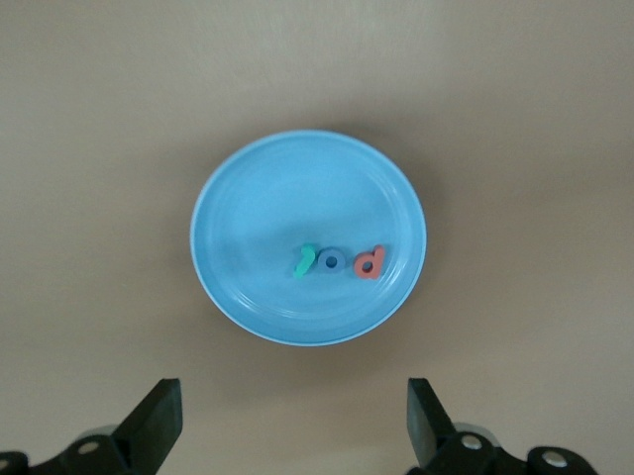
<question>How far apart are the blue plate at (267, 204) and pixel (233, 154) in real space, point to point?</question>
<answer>56 mm.</answer>
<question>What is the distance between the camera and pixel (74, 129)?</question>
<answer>306 mm.</answer>
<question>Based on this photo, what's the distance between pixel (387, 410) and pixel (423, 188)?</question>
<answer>252 mm.</answer>
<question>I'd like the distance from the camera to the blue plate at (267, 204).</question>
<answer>330 mm.</answer>
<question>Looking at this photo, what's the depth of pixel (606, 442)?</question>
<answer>454 mm.</answer>
